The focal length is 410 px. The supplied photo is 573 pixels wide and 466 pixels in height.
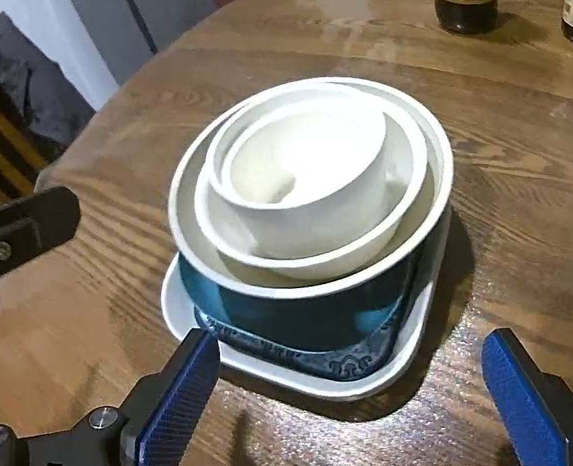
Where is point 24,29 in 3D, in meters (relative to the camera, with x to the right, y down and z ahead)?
(-1.128, -0.810, 1.317)

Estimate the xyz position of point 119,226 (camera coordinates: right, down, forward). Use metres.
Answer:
(-0.137, -0.005, 0.319)

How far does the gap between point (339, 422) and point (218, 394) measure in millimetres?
70

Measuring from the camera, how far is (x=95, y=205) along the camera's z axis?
344mm

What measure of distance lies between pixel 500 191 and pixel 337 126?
0.118m

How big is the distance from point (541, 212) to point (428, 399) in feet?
0.440

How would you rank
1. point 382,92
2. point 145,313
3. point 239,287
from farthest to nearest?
1. point 145,313
2. point 382,92
3. point 239,287

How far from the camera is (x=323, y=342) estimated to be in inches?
7.40

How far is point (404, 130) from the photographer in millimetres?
189

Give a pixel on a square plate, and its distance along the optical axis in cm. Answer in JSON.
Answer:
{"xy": [302, 368], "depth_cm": 19.6}

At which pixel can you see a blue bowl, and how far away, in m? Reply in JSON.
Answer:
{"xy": [315, 308], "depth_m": 0.197}

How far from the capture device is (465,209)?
0.779ft

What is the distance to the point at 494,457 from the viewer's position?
157 millimetres

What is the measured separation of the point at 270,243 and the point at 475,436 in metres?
0.134

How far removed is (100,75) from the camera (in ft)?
5.636

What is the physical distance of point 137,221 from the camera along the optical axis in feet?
1.034

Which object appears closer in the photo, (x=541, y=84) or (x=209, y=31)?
(x=541, y=84)

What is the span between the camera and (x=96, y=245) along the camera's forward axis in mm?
315
